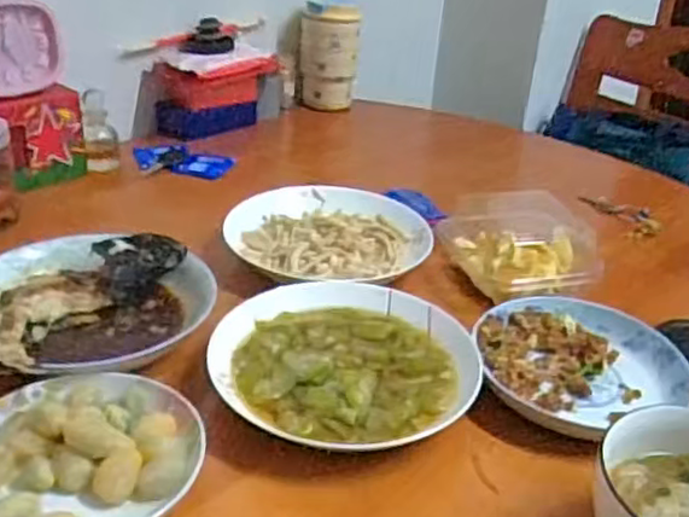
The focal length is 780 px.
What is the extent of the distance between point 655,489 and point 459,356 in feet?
0.62

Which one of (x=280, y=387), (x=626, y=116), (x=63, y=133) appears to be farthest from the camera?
(x=626, y=116)

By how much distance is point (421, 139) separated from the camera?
1280 mm

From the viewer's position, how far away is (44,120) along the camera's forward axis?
2.958 feet

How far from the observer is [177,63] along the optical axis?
41.78 inches

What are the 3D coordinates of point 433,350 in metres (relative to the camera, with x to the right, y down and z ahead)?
(0.073, 0.076, 0.637)

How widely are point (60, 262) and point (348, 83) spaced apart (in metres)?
0.66

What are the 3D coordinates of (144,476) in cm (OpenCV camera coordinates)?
(-12.7, 13.8, 50.0)

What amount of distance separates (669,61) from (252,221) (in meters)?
0.97

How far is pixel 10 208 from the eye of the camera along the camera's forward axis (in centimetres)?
82.7

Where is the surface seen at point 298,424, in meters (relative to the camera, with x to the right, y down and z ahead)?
(-0.032, 0.117, 0.551)

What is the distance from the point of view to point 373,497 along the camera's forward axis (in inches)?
20.29

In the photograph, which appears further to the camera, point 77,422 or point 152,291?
point 152,291

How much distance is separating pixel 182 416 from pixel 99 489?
0.245ft

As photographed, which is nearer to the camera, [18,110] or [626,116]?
[18,110]

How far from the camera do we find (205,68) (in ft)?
3.46

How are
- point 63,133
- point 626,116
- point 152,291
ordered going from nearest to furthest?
point 152,291 < point 63,133 < point 626,116

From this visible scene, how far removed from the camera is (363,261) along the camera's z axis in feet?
2.55

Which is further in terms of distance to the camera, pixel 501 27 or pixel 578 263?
pixel 501 27

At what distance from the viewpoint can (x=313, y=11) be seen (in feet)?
4.00

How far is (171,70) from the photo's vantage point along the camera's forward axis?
1053mm

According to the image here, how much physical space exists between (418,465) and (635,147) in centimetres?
112.8

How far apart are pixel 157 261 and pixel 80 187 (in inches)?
12.31
